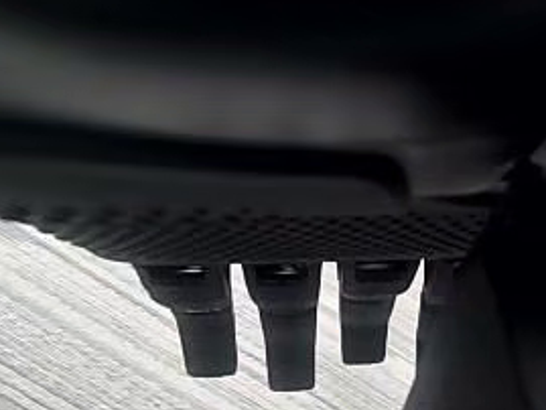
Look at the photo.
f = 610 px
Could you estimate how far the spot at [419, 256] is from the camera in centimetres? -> 8.9
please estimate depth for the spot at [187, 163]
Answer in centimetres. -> 6.5
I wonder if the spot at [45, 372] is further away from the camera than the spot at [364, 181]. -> Yes.
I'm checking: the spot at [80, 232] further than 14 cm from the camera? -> No.
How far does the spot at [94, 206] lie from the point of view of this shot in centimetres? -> 7.5
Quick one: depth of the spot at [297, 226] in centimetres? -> 8.0
